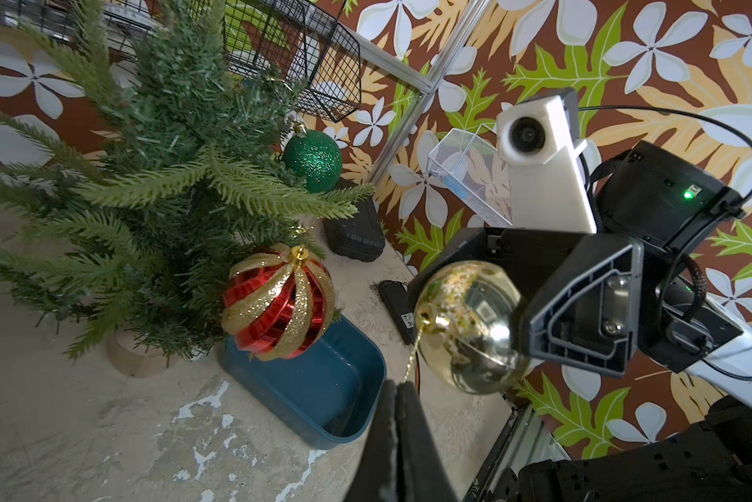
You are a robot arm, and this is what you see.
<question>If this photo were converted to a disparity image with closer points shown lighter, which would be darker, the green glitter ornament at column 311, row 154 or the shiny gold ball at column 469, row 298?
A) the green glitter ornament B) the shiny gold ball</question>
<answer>A) the green glitter ornament</answer>
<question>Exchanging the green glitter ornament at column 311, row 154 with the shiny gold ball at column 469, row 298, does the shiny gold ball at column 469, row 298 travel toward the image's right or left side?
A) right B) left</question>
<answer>B) left</answer>
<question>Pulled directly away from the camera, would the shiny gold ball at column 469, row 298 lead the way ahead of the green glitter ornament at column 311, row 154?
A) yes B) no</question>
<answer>B) no</answer>
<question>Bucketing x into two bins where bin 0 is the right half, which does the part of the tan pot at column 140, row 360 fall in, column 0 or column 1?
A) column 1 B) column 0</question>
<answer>A) column 1</answer>
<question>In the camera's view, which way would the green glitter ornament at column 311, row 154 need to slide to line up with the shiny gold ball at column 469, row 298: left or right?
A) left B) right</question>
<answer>B) right</answer>
